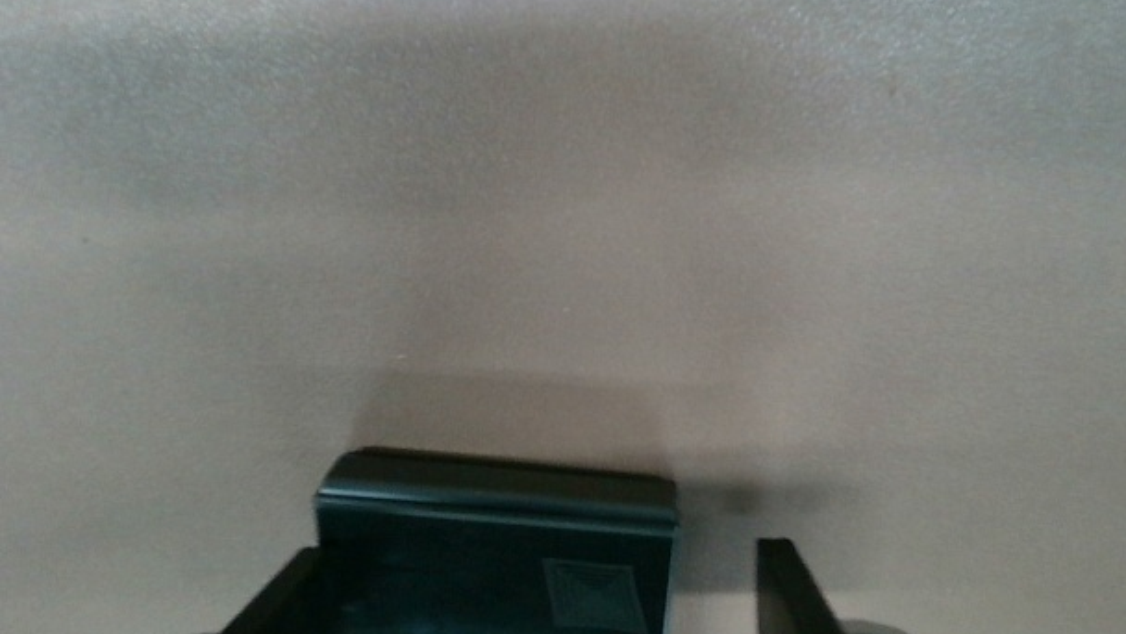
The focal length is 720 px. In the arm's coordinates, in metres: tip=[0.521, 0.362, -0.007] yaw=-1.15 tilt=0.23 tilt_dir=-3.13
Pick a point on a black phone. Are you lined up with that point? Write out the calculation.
Black phone: at (493, 588)
Spot straight below the gripper: (550, 555)
Error right in the image: about -0.007 m
Error up in the image: about 0.011 m, after correcting for the viewing angle (in raw pixels, the point is below the landing spot)
Image right, in the arm's axes = (cos(yaw), sin(yaw)) = (cos(-1.15), sin(-1.15)) = (0.408, -0.913)
Image up, in the arm's axes = (-sin(yaw), cos(yaw)) = (0.913, 0.408)
Move = error right * image right + error up * image up = -0.007 * (0.408, -0.913) + 0.011 * (0.913, 0.408) = (0.007, 0.011) m
New position = tip + move = (0.521, 0.362) + (0.007, 0.011) = (0.528, 0.373) m
Distance to move = sqrt(0.007^2 + 0.011^2) = 0.013 m
Lined up (within 0.02 m)? 0.013 < 0.02, so yes
